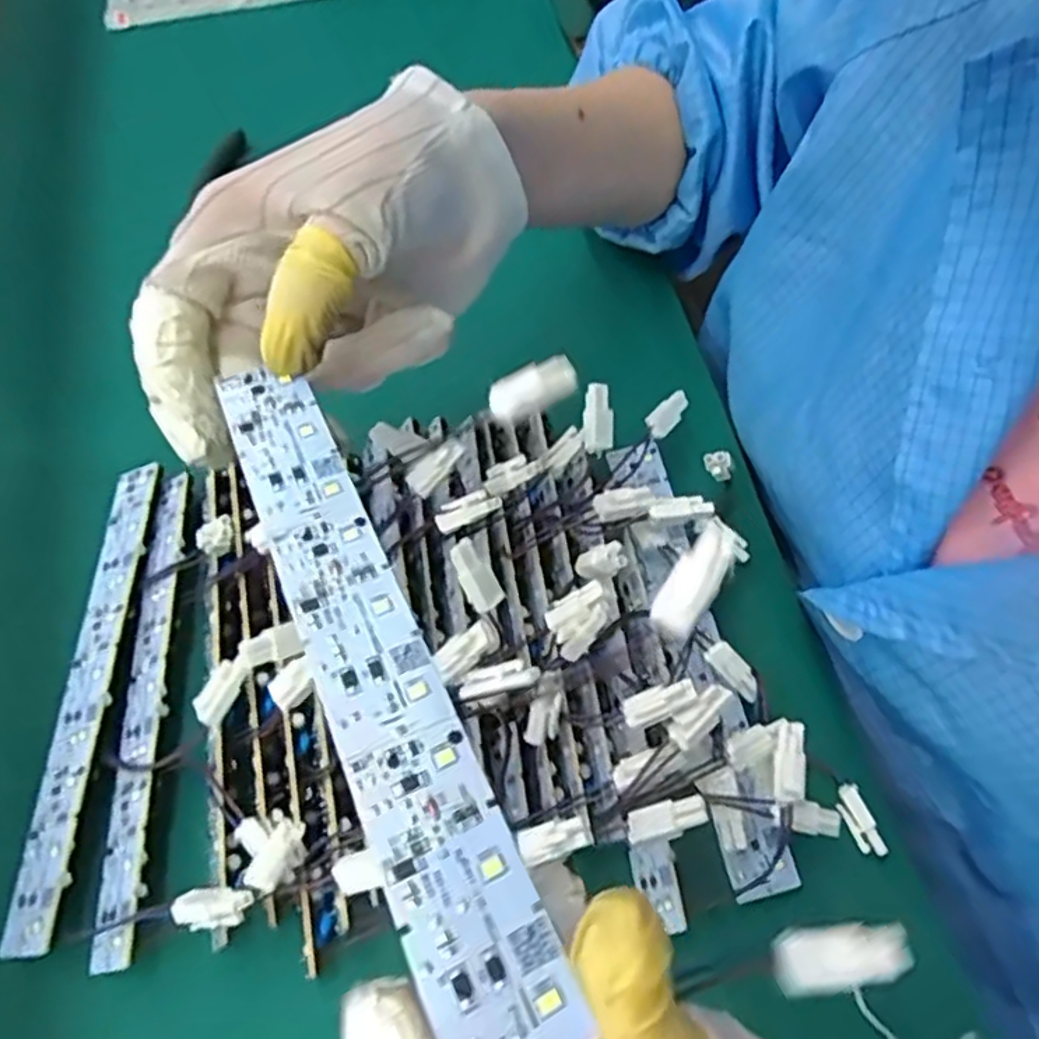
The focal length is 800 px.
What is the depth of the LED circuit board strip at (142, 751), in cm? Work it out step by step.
Endpoints: (181, 474), (110, 974)
True size ≈ 20.1 cm
Size in the image = sqrt((181 - 110)^2 + (974 - 474)^2) = 505 px
Distance = focal length * true size / size in the image = 800 * 20.1 / 505 = 31.8 cm
